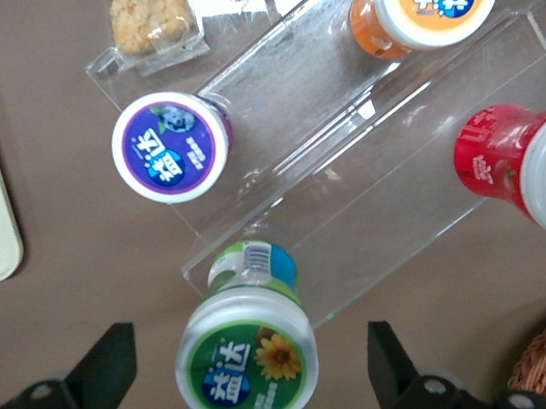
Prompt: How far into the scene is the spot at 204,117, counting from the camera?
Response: Its depth is about 18.9 cm.

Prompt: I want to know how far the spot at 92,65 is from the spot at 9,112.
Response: 8.8 cm or so.

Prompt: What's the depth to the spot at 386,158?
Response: It's 21.8 cm away.

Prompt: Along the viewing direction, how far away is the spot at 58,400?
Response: Approximately 9.6 cm.

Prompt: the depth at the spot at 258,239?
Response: The camera is 23.0 cm from the spot at 258,239.

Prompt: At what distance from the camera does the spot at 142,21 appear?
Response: It's roughly 28.6 cm from the lens.

